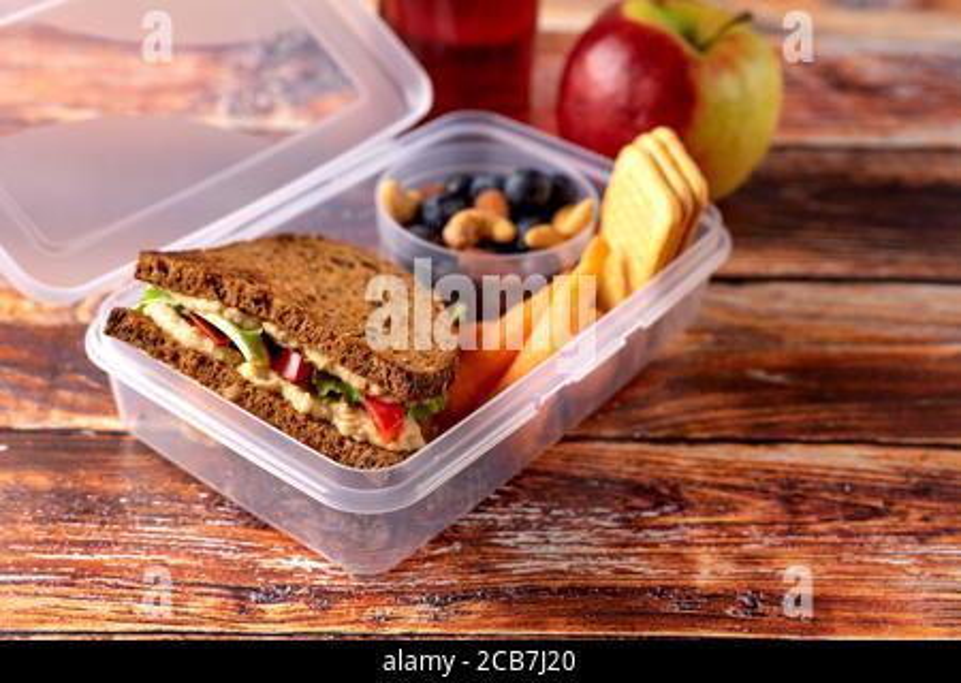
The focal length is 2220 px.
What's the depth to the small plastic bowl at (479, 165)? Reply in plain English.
The camera is 90.1 cm from the small plastic bowl at (479, 165).

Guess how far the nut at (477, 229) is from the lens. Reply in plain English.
Maybe 82.2 cm.

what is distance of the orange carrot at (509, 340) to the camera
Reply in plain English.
Depth: 77.3 cm.

